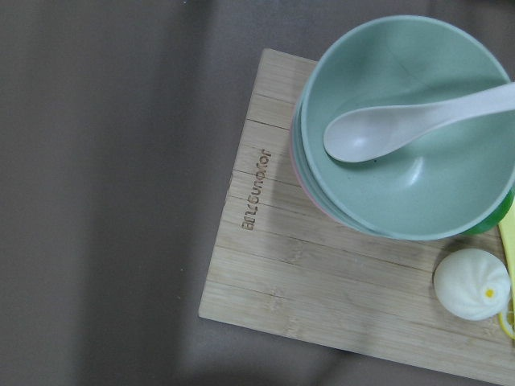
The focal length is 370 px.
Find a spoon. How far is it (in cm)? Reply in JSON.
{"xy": [364, 134], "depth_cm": 25.7}
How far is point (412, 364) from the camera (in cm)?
33.2
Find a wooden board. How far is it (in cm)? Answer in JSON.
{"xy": [301, 277], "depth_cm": 32.4}
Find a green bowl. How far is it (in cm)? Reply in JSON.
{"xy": [430, 190], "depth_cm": 25.7}
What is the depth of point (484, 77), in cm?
23.6
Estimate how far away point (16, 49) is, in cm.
32.6
